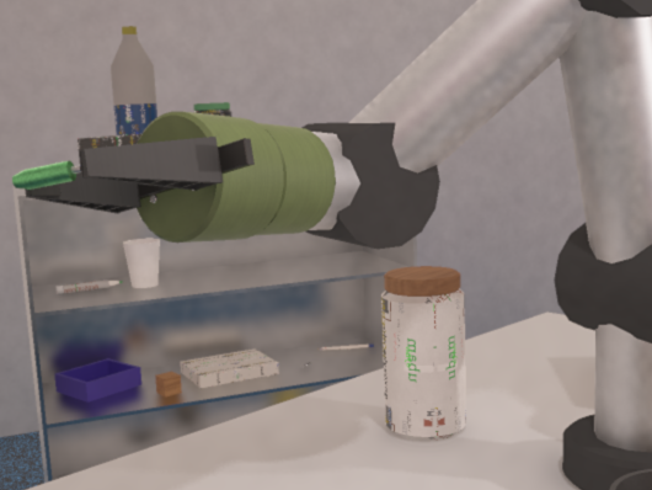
the spot at pixel (76, 462) depth beyond the jar at pixel (423, 352)	119.5 cm.
the plug at pixel (46, 175) camera range	44.6 cm.
closer to viewer the spot at pixel (273, 294) vs the spot at pixel (372, 131)	The spot at pixel (372, 131).
the spot at pixel (577, 317) camera depth	69.4 cm.
point-to-point distance the jar at pixel (423, 352)–the spot at pixel (273, 294)	132.9 cm.
the spot at pixel (276, 241) rearward offset from the spot at pixel (95, 399)	27.6 cm.
real distance the spot at pixel (95, 399) to the plug at pixel (46, 175)	143.3 cm.
